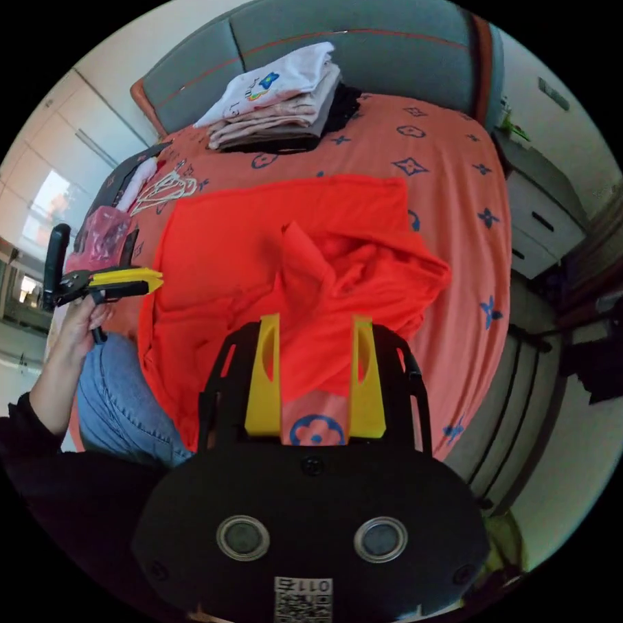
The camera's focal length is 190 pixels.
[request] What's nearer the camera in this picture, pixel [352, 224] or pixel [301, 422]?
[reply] Pixel [301, 422]
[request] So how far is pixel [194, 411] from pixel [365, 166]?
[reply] 49.8 cm
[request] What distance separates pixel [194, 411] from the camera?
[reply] 22.9 cm
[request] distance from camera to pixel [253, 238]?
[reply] 29.4 cm
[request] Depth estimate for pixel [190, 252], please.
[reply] 32.3 cm
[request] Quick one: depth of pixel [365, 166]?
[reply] 29.1 cm
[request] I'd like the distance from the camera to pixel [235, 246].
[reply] 29.8 cm
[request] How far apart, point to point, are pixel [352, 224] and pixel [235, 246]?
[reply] 19.0 cm
